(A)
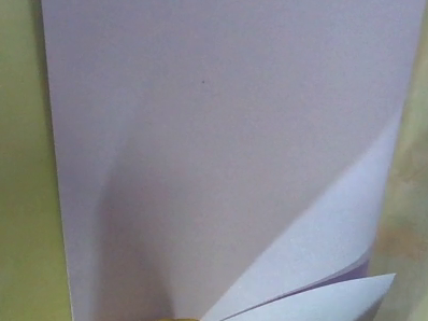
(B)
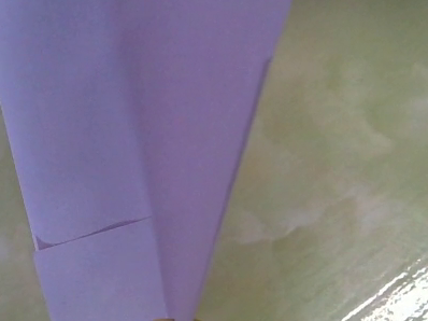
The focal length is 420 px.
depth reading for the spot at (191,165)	109 mm
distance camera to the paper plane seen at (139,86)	111 mm
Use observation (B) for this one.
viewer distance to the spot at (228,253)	109 mm
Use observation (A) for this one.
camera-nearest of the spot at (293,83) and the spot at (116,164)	the spot at (116,164)
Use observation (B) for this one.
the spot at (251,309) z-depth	107 mm
